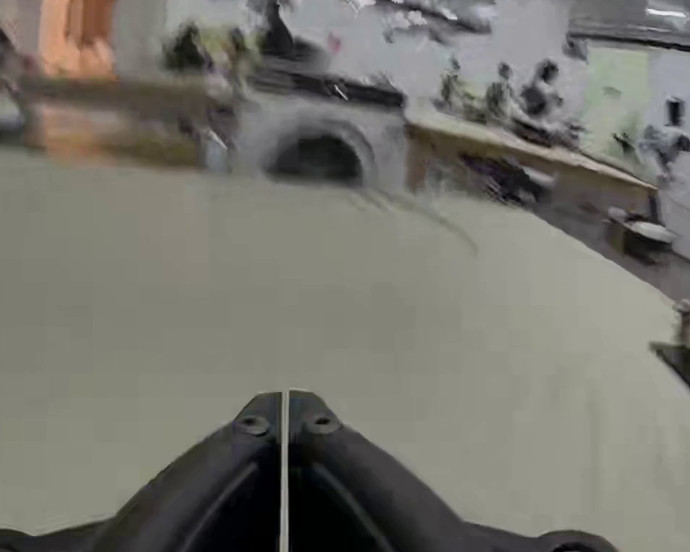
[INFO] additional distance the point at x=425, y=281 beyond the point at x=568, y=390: 0.183 meters
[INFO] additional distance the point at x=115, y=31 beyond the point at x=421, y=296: 3.858 meters
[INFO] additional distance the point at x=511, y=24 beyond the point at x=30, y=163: 4.897 meters
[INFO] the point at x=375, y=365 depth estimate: 0.432 meters
